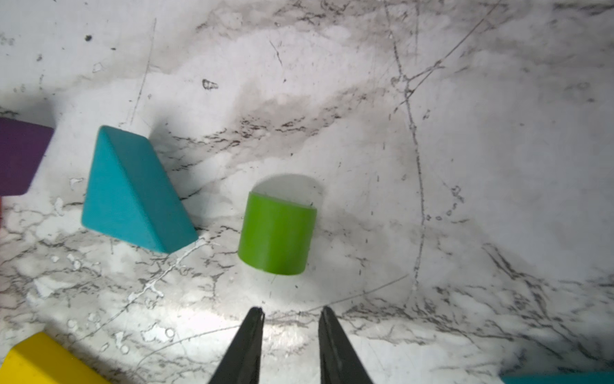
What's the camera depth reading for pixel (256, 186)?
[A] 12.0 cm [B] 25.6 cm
A
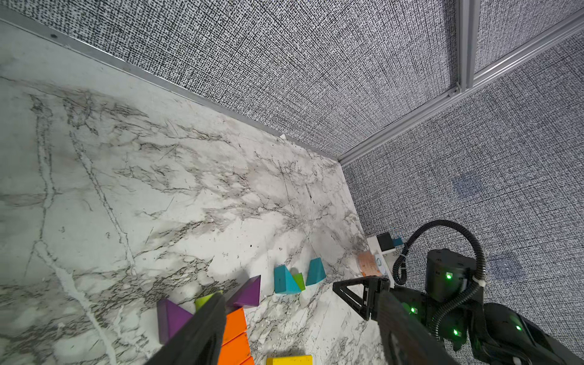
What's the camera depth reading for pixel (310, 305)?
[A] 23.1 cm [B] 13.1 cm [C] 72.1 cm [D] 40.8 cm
D
